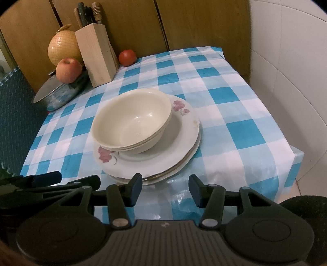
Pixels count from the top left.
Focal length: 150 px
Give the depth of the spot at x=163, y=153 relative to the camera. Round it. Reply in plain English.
Looking through the camera, the spot at x=163, y=153 is about 20 cm away.
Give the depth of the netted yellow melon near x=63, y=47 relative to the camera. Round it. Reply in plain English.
Looking through the camera, the netted yellow melon near x=63, y=47 is about 34 cm away.
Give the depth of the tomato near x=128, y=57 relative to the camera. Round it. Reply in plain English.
Looking through the camera, the tomato near x=128, y=57 is about 48 cm away.
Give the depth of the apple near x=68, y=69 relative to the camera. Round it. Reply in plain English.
Looking through the camera, the apple near x=68, y=69 is about 33 cm away.
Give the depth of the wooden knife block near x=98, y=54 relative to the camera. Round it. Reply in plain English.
Looking through the camera, the wooden knife block near x=98, y=54 is about 39 cm away.
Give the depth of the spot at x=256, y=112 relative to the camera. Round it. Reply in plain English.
Looking through the camera, the spot at x=256, y=112 is about 25 cm away.
